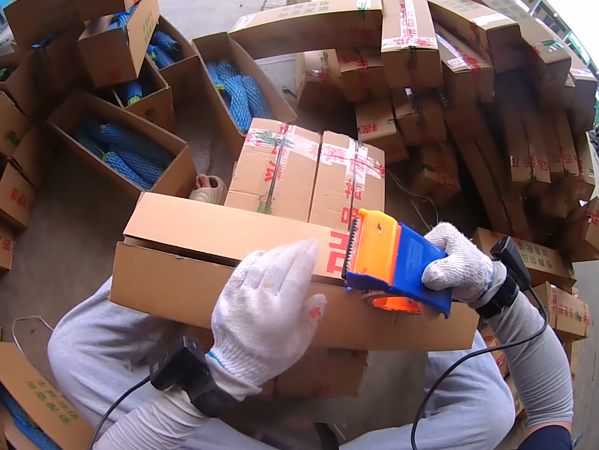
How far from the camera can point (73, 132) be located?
609 millimetres

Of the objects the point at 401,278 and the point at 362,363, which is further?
the point at 362,363

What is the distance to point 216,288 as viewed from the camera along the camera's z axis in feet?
0.93

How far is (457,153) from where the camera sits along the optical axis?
82.9 cm

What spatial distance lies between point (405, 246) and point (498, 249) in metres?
0.17

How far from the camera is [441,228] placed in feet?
0.88

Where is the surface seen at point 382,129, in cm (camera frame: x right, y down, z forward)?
(26.2, -29.6, 78.6)

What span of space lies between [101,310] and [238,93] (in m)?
0.70

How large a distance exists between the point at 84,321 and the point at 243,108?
26.73 inches

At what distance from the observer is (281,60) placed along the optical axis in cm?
105.6

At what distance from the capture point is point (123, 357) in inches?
13.93

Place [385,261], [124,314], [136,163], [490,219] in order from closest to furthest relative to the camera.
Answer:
1. [385,261]
2. [124,314]
3. [136,163]
4. [490,219]

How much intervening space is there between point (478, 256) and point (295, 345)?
0.699ft

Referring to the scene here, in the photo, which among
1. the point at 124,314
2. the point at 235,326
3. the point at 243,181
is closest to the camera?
the point at 235,326

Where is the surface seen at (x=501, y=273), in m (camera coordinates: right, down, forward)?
(0.236, 0.052, 0.247)

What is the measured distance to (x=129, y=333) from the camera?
379 mm

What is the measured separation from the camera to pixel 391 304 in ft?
1.00

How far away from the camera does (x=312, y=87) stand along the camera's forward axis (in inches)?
35.02

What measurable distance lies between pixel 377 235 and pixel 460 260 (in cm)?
10.2

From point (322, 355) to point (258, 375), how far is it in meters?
0.20

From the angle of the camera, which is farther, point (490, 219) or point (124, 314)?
point (490, 219)

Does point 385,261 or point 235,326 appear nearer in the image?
point 385,261

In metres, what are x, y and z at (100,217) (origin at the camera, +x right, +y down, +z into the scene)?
(-0.592, -0.027, 0.657)
